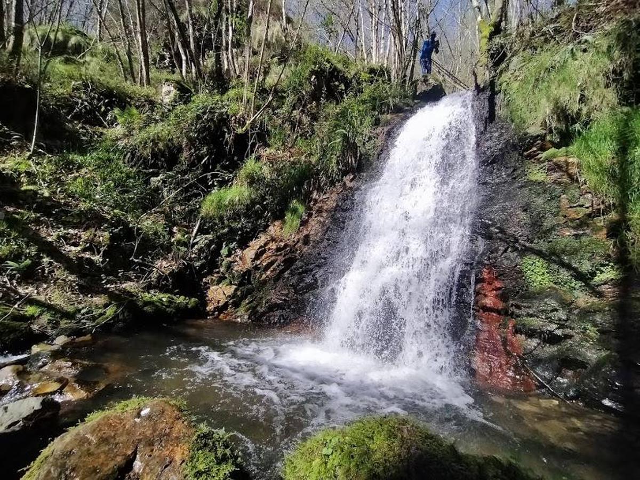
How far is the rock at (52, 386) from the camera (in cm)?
364.2
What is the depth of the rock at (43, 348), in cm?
454.3
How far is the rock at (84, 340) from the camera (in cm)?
493.8
